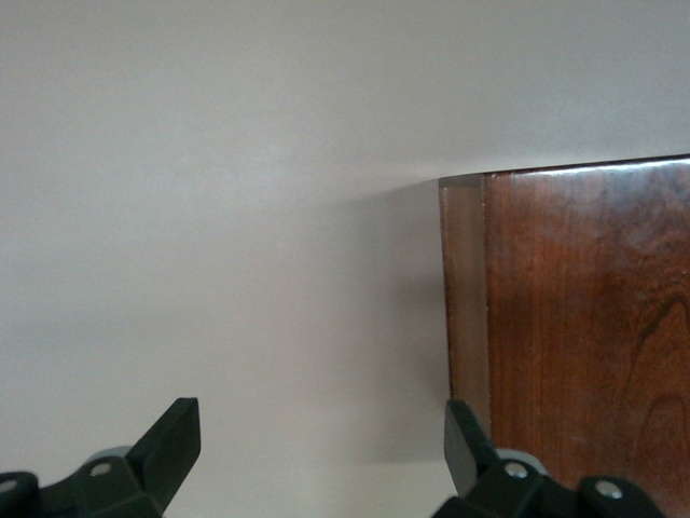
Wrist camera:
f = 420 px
I want the one farther from the camera, pixel (x=234, y=38) or pixel (x=532, y=200).
Answer:
pixel (x=234, y=38)
If I drew a straight line from pixel (x=281, y=81) to pixel (x=177, y=49), how long would it be? [cm] Leave out the unit.
Answer:
14.2
Is pixel (x=513, y=51) less than 30 centimetres from the camera? (Y/N)
Answer:
N
What depth would a depth sensor at the camera report for pixel (x=281, y=81)? [cm] Leave out the unit.
Answer:
53.6
From where this photo was taken, how far away is pixel (x=319, y=209)? [cm] Leave out the unit.
Answer:
56.3
does pixel (x=366, y=186) sit further than 30 centimetres away from the lens
(Y/N)
Answer:
Y
